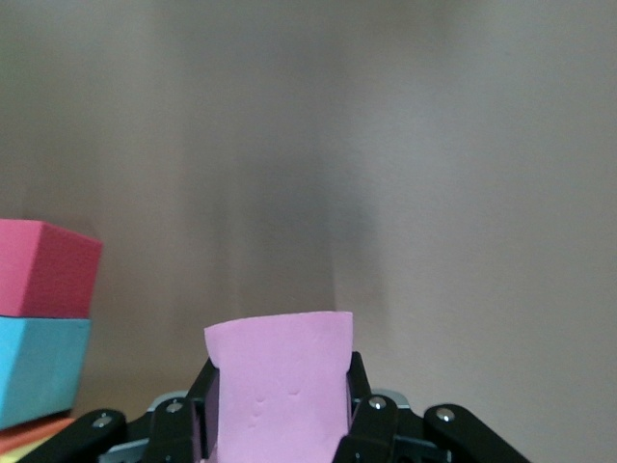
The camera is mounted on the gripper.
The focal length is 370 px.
Operator: quick q: pixel (16, 163) under 200mm from the cam?
Robot: No
Operator: Please report the distance between the lens and the pink block located at (281, 387). Measure in mm. Roughly is fine.
Robot: About 135mm
Operator: Give the 3D distance separating pixel (16, 163) and the pink block located at (281, 387). Measure in mm. Roughly is fine.
Robot: About 329mm
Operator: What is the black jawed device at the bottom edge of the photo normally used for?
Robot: It is used to grasp and hold objects so they can be moved.
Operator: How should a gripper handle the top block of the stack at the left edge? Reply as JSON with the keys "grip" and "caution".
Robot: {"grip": "close gently on two opposite sides", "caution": "lift straight up so the blocks below are not knocked over"}
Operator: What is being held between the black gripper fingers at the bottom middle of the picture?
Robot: A light pink foam-like block
